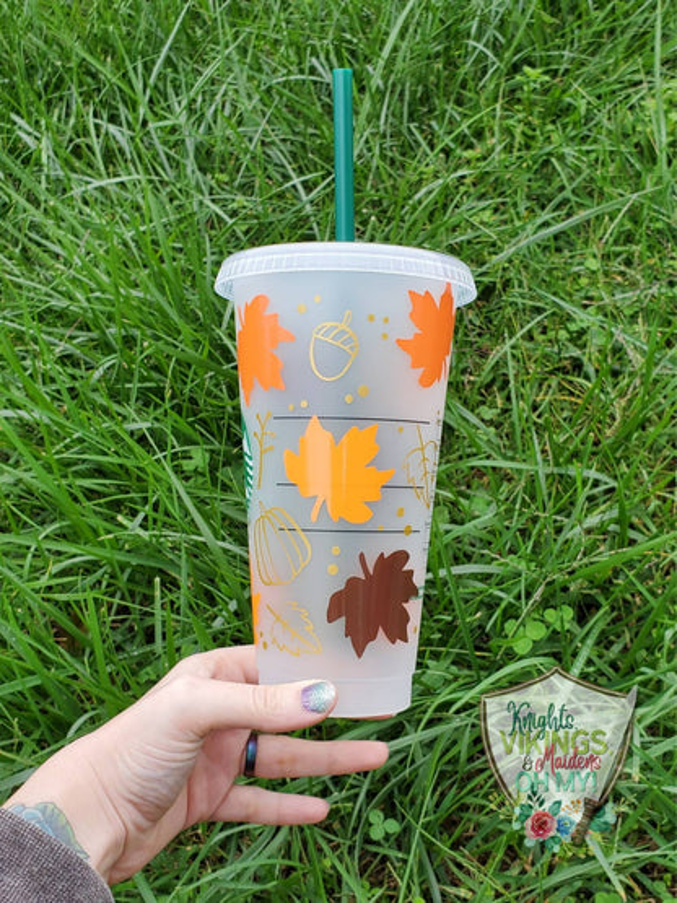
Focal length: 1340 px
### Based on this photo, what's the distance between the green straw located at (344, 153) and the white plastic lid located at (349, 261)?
Best guess: 62 mm.

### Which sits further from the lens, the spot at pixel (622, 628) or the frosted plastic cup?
The spot at pixel (622, 628) sits farther back.

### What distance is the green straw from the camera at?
Estimated at 536 mm.

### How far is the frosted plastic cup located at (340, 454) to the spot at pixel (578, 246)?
I'd say 297 mm.

